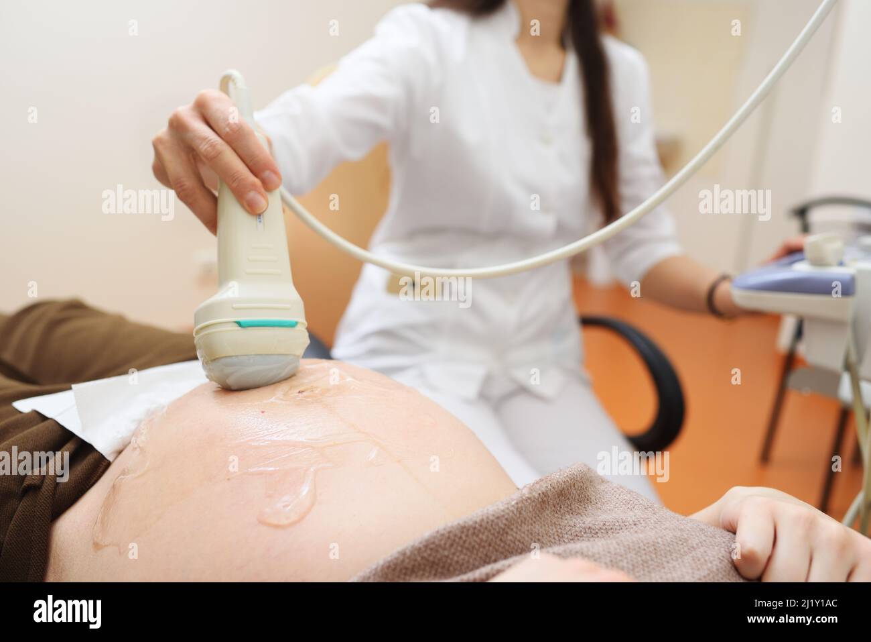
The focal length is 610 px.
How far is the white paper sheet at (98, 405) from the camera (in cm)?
56.5
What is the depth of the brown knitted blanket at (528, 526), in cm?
37.7
